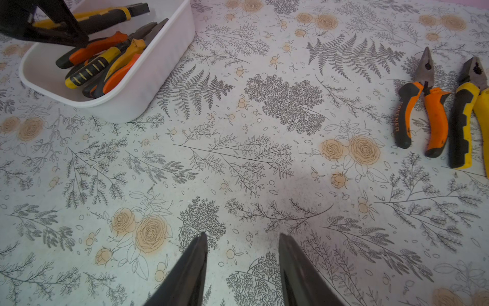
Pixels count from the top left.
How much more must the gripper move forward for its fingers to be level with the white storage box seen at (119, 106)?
Around 155 millimetres.
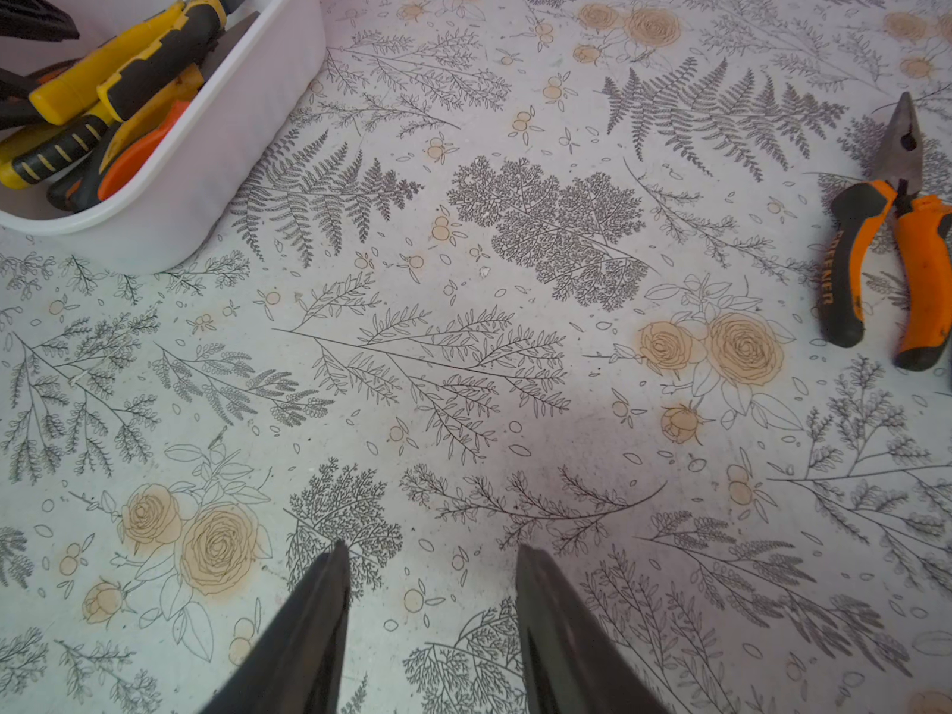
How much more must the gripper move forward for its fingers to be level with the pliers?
Around 170 millimetres.
